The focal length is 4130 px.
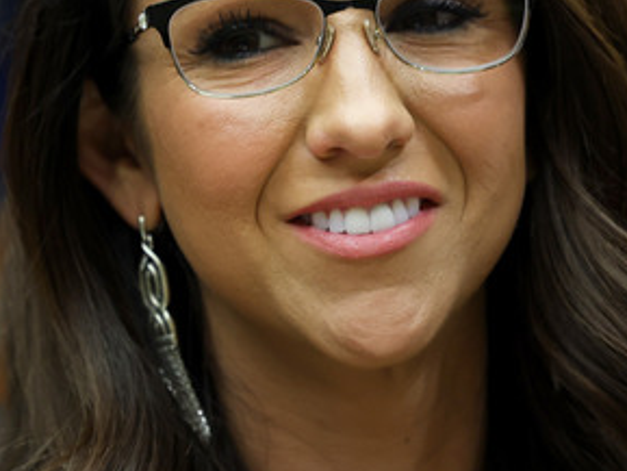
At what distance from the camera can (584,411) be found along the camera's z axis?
2896 millimetres

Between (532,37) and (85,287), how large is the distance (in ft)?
1.25

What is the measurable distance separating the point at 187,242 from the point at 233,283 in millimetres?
66

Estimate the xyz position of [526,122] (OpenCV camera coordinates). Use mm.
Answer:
(148, -78, 2869)

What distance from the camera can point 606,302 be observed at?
113 inches

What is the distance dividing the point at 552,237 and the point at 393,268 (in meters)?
0.39

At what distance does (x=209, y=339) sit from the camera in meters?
2.94

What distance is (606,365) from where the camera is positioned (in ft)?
9.46

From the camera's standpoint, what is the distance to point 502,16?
2.67 m

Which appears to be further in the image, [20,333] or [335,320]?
[20,333]

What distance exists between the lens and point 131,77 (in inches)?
110

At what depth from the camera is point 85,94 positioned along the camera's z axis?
9.59 ft

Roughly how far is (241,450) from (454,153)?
364mm

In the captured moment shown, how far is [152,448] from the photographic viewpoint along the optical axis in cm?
278

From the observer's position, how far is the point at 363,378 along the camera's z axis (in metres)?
2.77

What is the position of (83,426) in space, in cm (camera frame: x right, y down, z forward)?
(-16, 13, 280)

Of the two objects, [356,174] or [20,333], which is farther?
[20,333]

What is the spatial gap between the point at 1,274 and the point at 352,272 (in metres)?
0.60

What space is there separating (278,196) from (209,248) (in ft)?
0.38

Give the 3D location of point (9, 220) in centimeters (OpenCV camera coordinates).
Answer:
(-22, -1, 304)
